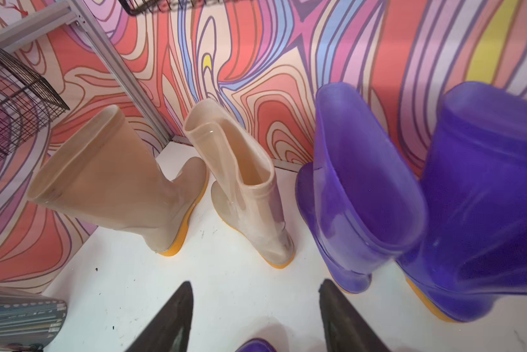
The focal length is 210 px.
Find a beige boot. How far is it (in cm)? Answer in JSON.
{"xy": [101, 181], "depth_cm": 30.4}
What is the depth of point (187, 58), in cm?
48.3
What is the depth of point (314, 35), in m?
0.329
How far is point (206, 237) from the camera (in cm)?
47.4
